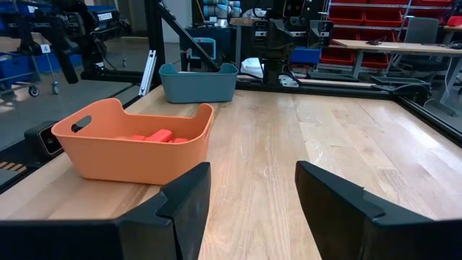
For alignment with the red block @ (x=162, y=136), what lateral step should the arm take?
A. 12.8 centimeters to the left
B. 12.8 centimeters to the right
A.

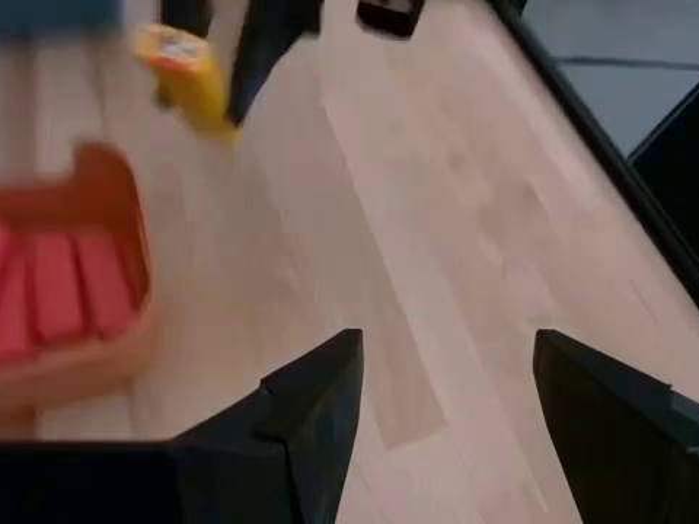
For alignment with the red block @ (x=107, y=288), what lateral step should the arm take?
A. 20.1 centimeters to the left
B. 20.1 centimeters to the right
A.

